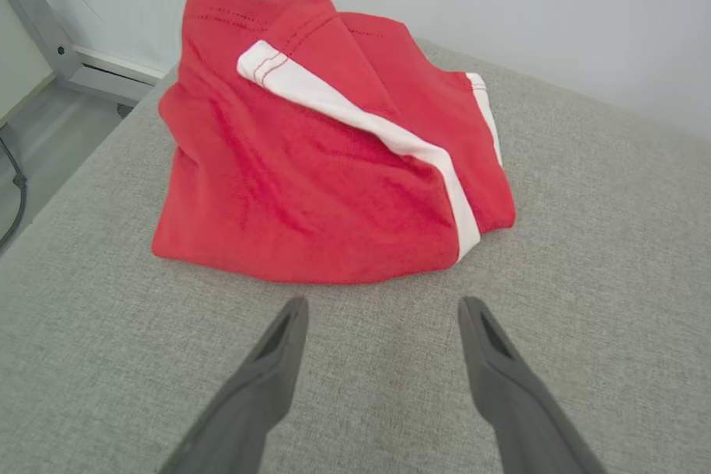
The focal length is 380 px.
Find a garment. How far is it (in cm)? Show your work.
Pixel: (326, 155)
Opposite edges: (172, 134), (499, 150)
Size in pixels = sqrt((499 - 172)^2 + (150 - 134)^2) = 327 px
Actual size ≈ 16.2 cm
Depth = focal length * actual size / size in pixels = 380 * 16.2 / 327 = 18.8 cm
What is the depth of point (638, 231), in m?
0.203
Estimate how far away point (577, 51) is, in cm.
39.5
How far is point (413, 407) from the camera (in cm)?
15.2
